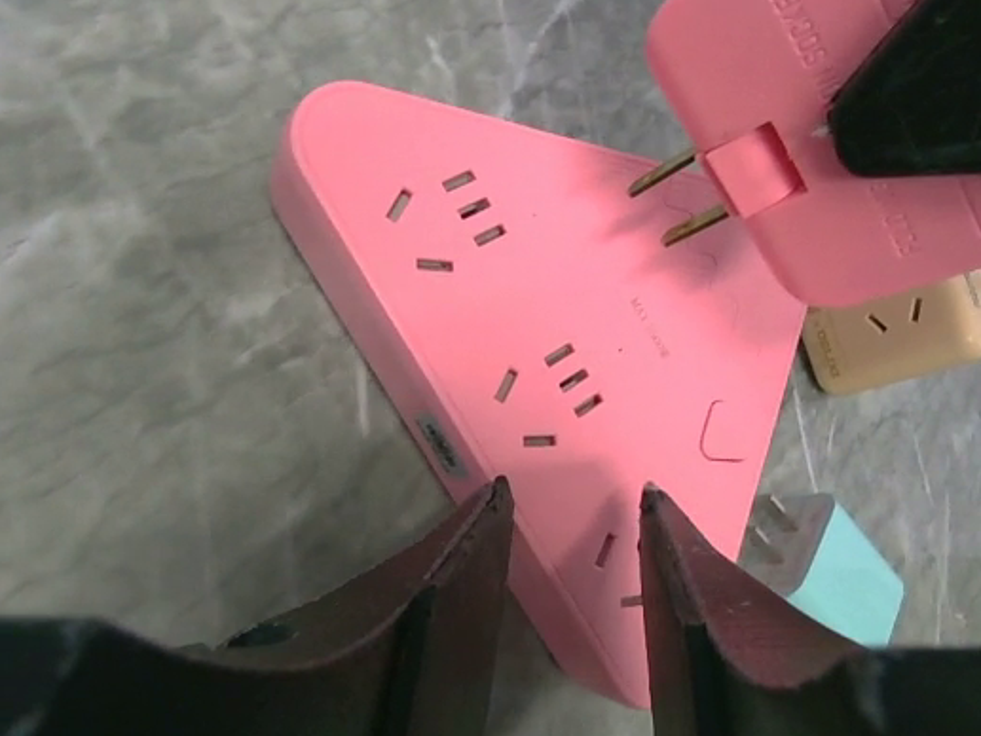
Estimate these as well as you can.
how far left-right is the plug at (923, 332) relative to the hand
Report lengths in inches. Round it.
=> Right: 4 inches
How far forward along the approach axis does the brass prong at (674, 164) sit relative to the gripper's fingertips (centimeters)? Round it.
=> 7 centimeters
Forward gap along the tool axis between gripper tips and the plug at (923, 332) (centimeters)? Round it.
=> 9 centimeters
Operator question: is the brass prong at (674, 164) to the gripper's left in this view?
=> No
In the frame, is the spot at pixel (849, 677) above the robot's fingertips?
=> No
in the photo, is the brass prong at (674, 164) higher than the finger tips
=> Yes
